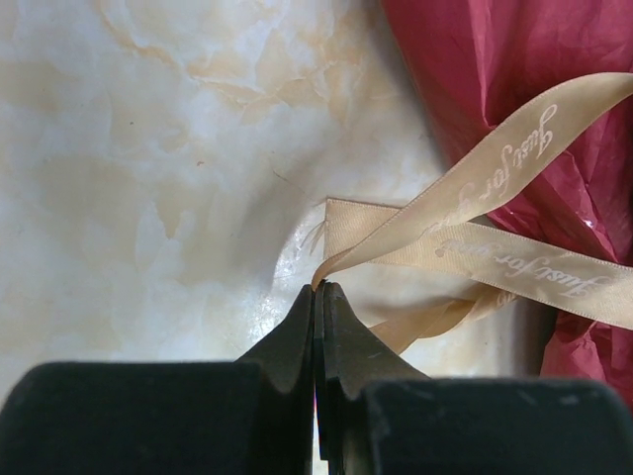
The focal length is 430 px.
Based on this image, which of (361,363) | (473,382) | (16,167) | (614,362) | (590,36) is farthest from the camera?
(614,362)

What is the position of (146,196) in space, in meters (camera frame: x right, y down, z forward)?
(-0.058, -0.014, 0.146)

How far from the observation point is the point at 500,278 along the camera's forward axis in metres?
0.186

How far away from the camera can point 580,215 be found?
0.166 metres

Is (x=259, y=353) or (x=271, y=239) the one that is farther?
(x=271, y=239)

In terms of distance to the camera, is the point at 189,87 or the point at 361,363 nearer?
the point at 361,363

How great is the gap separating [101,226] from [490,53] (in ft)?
0.450

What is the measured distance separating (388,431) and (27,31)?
0.481ft

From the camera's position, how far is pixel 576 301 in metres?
0.175

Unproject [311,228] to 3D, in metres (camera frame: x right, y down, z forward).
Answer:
(-0.002, -0.004, 0.175)

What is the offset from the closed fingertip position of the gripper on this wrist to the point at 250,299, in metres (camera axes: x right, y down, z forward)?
(-0.028, 0.005, 0.021)

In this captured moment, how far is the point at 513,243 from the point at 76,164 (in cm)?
16.9

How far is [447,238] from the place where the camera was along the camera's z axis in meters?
0.184

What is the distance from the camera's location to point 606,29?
147 millimetres

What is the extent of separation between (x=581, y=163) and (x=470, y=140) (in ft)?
0.166

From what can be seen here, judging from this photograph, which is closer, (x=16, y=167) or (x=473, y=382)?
(x=473, y=382)

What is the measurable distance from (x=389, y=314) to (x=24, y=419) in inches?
7.00

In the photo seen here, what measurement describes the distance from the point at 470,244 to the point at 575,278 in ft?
0.144

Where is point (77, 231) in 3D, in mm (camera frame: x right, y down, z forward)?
(-77, -2, 139)

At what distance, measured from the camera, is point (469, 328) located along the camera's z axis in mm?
226

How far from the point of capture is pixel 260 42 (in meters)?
0.151

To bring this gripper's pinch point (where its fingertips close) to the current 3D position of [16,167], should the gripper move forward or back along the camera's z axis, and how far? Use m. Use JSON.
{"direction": "back", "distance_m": 0.021}

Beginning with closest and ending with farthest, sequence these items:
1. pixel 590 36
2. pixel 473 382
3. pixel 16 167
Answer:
pixel 473 382, pixel 16 167, pixel 590 36

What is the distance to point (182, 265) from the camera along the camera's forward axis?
0.156 metres

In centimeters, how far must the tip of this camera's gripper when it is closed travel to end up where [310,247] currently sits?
3.1

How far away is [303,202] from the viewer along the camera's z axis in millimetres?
171

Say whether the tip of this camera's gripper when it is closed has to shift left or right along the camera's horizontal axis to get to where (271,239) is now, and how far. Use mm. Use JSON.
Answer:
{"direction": "left", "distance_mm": 20}
